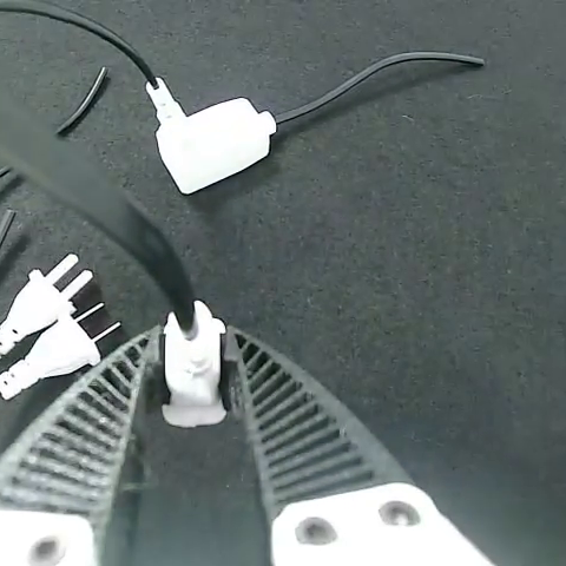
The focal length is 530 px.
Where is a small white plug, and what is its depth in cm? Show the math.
Location: (40, 303)
Opposite edges: (21, 289), (45, 327)
Apparent size = sqrt((45 - 21)^2 + (327 - 289)^2) = 45 px
True size: about 1.8 cm
Distance from the camera = focal length * true size / apparent size = 530 * 1.8 / 45 = 21.2 cm
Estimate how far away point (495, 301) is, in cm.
22.0
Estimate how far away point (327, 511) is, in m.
0.077
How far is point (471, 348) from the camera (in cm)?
21.1
